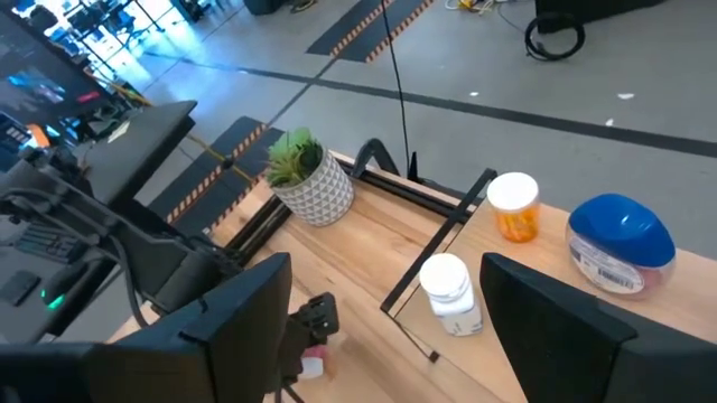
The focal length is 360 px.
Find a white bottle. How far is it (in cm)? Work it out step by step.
Pixel: (444, 278)
Edges: (430, 305), (472, 285)
Size in pixels = √((472 - 430)² + (305 - 285)²) = 47 px
Actual size ≈ 3.9 cm
Depth = focal length · actual size / size in pixels = 360 · 3.9 / 47 = 29.9 cm
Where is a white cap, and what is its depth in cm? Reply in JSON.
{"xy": [513, 186], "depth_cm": 35.2}
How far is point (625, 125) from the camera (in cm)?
156.3
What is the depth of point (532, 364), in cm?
8.1
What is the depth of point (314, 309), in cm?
48.8
